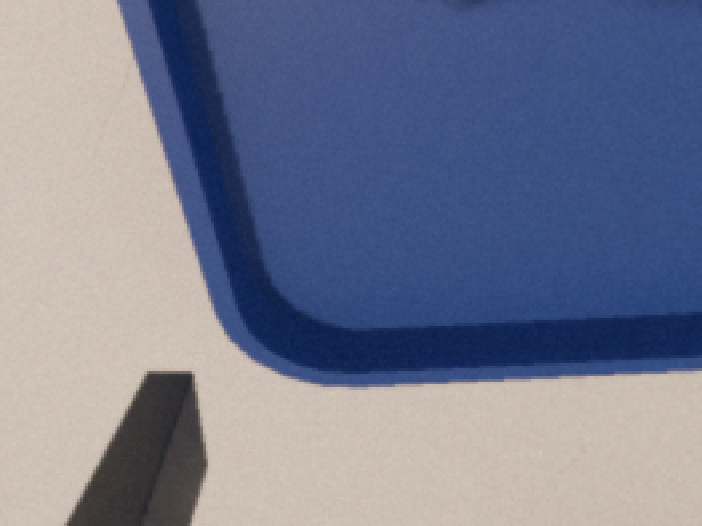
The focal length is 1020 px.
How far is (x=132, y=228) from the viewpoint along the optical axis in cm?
25.2

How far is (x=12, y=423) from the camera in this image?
0.310m

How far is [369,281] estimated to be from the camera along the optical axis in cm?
25.5

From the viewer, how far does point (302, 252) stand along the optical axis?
0.250 metres
